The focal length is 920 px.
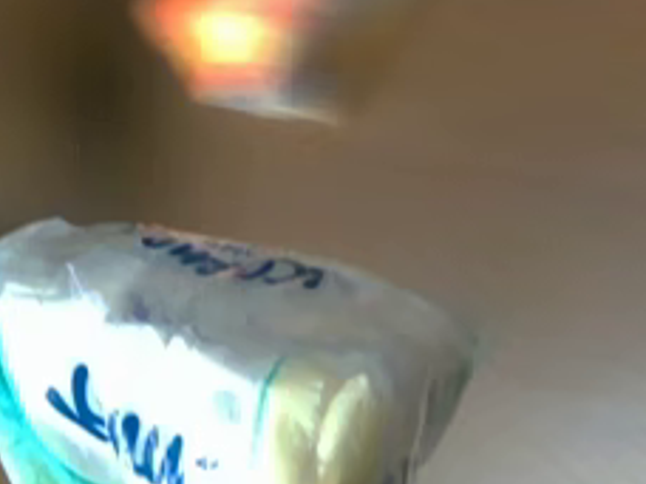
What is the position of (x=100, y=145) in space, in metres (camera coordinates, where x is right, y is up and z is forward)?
(-0.085, 0.037, 0.347)

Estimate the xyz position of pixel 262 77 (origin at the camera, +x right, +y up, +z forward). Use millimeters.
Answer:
(-17, 43, 242)

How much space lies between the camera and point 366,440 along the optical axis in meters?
0.072

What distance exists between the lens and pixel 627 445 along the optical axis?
0.650 ft

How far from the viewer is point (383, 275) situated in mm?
246

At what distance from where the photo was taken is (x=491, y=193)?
0.739ft

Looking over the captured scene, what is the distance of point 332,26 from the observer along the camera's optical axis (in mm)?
266

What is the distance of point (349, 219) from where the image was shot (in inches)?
10.10

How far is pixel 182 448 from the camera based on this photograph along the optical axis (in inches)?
3.10

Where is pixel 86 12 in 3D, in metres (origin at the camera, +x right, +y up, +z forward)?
(-0.094, 0.090, 0.361)

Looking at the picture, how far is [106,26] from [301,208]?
133mm

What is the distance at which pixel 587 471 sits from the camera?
20.4 centimetres

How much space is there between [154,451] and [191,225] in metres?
0.228

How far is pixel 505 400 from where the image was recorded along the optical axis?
219mm

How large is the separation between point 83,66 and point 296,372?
31.2 centimetres
